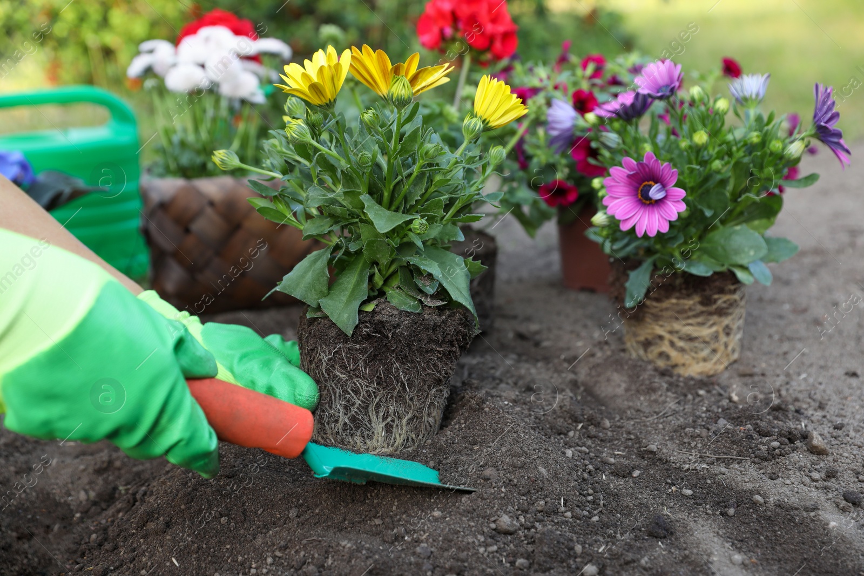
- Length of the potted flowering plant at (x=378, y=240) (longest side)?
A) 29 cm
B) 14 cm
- A
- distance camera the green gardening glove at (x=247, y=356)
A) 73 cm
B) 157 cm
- A
